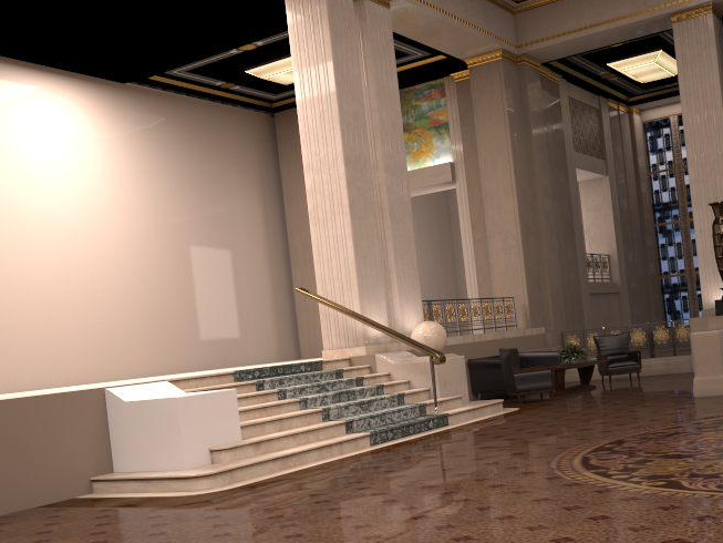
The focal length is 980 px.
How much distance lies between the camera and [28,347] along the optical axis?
15636 mm

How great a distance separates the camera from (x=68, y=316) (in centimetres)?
1639

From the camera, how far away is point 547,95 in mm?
20305

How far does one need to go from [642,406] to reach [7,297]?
9820 mm

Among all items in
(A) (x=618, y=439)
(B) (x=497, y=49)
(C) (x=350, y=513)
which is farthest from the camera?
(B) (x=497, y=49)

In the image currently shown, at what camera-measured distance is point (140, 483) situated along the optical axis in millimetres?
8645

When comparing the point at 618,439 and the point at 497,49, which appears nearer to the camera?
the point at 618,439

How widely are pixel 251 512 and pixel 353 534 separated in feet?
4.77

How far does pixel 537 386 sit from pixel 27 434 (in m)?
7.75

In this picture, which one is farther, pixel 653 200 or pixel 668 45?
pixel 653 200

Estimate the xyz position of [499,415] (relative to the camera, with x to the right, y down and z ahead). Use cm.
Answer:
(182, 188, 1267)

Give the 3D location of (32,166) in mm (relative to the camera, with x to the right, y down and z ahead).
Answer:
(-5379, -1695, 16269)

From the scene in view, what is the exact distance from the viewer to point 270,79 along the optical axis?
741 inches

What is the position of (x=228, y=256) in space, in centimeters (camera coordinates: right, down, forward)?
(-270, -29, 2002)

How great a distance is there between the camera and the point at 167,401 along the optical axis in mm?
8835

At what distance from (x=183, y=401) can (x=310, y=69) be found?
6601 mm

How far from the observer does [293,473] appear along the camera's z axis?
8.79 meters

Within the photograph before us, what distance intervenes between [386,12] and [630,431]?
8.41 metres

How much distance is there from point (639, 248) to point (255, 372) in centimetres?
1505

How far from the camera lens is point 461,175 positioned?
19.9 metres

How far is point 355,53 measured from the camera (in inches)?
564

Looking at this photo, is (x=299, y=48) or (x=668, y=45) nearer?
(x=299, y=48)

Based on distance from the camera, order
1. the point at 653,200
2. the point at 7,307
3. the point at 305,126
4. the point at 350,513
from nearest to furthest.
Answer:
1. the point at 350,513
2. the point at 305,126
3. the point at 7,307
4. the point at 653,200
